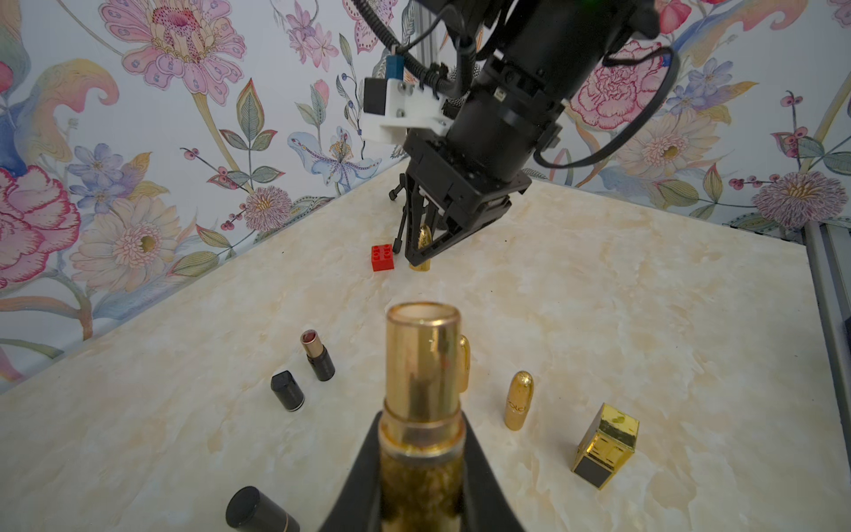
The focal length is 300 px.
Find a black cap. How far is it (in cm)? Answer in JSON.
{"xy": [285, 386], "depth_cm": 28.6}
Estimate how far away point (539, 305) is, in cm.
38.4
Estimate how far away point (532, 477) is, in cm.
25.0
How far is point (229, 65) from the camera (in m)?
0.443
